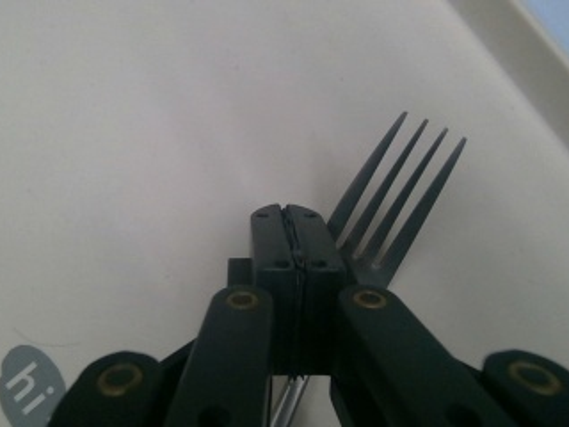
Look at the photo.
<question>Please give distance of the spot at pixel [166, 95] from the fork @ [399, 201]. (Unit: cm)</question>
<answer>Around 8.2 cm.</answer>
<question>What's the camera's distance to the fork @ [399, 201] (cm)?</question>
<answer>About 12.0 cm from the camera.</answer>
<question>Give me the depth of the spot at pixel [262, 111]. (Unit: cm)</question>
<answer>Close to 12.6 cm.</answer>
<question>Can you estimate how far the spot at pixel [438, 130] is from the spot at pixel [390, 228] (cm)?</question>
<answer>I'd say 4.4 cm.</answer>
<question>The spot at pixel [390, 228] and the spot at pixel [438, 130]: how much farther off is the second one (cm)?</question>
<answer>2.4 cm behind.</answer>
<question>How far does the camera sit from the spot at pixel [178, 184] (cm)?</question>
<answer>12.0 cm, roughly.</answer>
